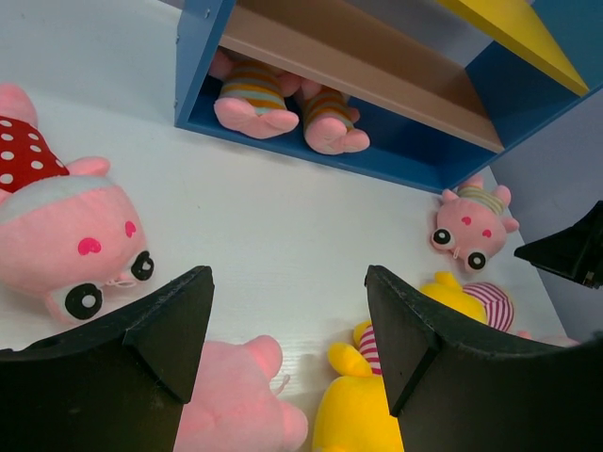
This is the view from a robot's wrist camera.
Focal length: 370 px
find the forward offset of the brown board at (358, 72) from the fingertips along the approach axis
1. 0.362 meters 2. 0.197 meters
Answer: 1
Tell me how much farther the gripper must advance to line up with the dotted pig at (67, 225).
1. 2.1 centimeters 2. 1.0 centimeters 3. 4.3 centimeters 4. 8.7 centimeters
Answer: 4
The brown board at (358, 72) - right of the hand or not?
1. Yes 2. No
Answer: 1
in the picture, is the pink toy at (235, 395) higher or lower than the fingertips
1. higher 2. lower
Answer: 2
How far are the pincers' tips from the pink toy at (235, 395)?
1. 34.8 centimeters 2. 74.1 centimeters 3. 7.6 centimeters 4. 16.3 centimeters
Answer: 4
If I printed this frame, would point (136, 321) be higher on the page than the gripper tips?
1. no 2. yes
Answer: 1
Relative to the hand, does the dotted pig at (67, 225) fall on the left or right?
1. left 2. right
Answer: 1
